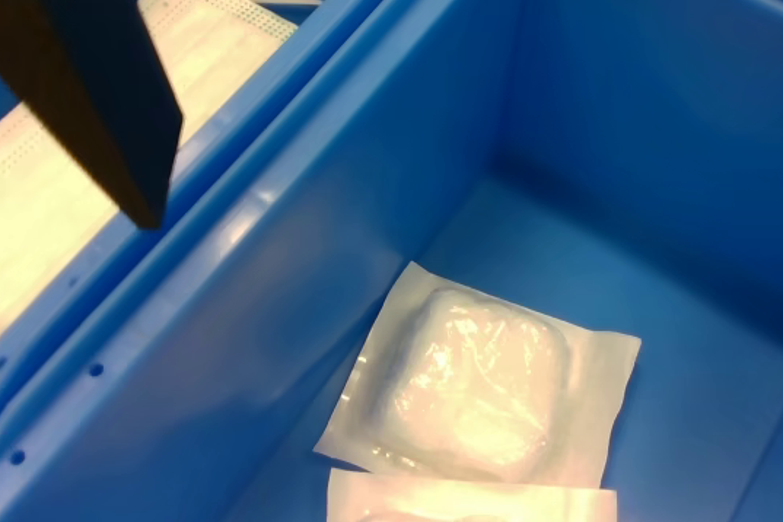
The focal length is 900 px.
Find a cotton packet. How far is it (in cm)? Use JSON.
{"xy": [471, 385], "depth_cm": 26.0}
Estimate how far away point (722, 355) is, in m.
0.292
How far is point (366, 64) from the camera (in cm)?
20.1
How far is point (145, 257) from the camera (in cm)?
17.5
